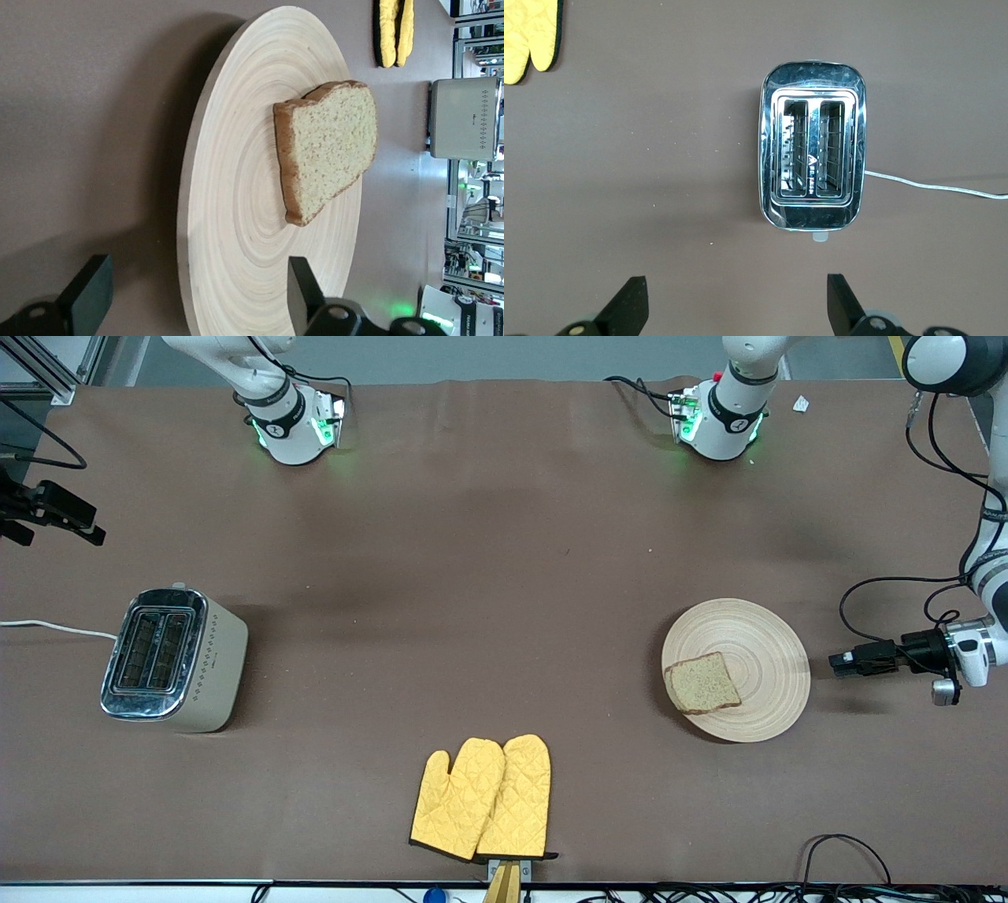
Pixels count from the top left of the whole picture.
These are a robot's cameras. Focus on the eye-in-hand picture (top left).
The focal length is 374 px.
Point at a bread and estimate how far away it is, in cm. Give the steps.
Position in the image: (326, 149)
Opposite edges: (320, 86), (334, 196)
Apparent size = √((334 − 320)² + (196 − 86)²) = 111 px
Actual size ≈ 11.3 cm
Distance from the camera = focal length × actual size ÷ apparent size = 374 × 11.3 ÷ 111 = 38.1 cm
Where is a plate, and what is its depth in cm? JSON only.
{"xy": [238, 225], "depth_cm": 28.8}
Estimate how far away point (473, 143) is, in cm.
109.6
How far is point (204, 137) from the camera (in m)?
0.206
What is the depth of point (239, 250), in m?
0.289
